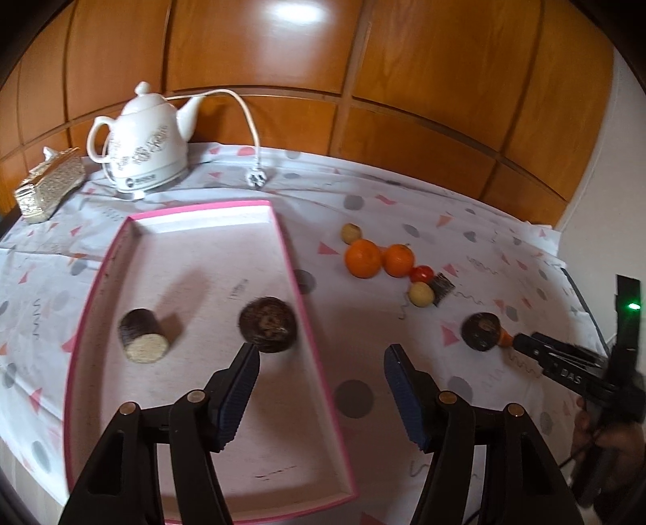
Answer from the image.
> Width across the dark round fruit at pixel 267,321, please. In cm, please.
I'd estimate 4.1 cm.
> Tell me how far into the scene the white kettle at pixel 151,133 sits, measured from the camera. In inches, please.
Its depth is about 10.2 in.
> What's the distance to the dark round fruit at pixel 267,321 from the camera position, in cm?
I'd say 17.4 cm.
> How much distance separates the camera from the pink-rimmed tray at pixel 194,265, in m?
Depth: 0.229 m.
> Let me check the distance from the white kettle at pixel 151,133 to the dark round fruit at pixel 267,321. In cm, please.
I get 34.4 cm.
